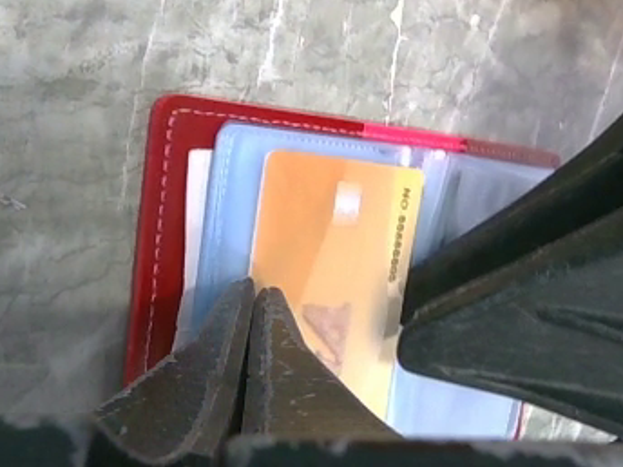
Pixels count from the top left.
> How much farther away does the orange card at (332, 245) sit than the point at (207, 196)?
Relative to the camera, the orange card at (332, 245) is deeper than the point at (207, 196) by 2.4 cm.
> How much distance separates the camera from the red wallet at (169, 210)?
Along the camera's viewing axis, the red wallet at (169, 210) is 14.3 cm out.
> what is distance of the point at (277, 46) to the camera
Seen from the camera, the point at (277, 46) lies at a depth of 15.5 cm.
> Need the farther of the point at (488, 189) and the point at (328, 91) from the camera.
Out of the point at (488, 189) and the point at (328, 91), the one further from the camera is the point at (488, 189).
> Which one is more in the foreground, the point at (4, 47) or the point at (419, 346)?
Looking at the point at (4, 47) and the point at (419, 346), what sits nearer the lens is the point at (4, 47).
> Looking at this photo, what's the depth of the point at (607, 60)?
The photo places the point at (607, 60) at a depth of 26.2 cm.
